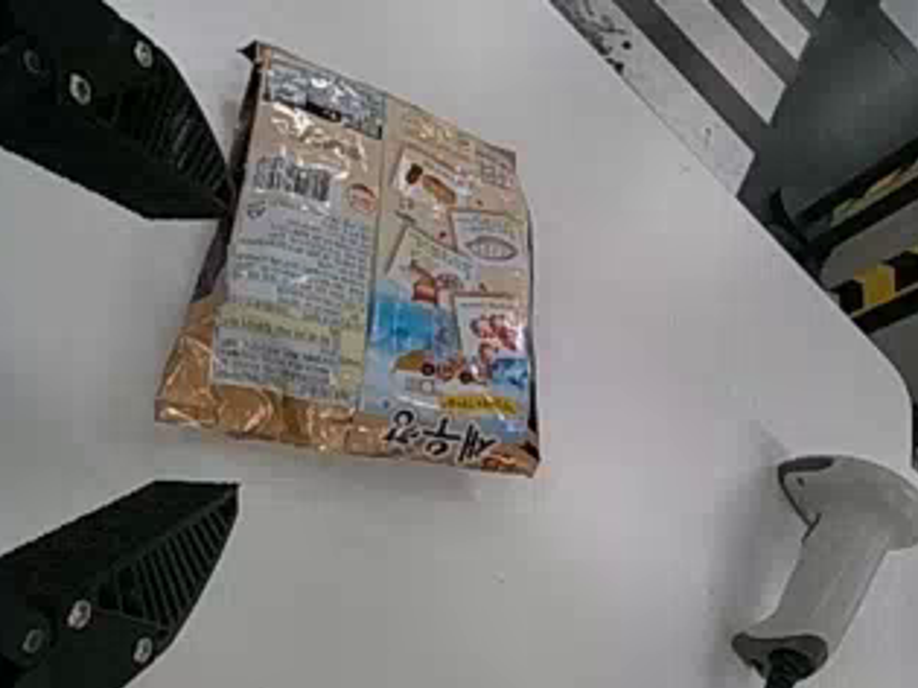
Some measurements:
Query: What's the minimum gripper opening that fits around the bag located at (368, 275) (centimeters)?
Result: I'd say 14.9 cm.
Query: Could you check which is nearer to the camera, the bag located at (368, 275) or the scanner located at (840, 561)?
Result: The bag is in front.
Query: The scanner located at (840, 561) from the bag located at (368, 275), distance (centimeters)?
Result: 30.6 cm or so.
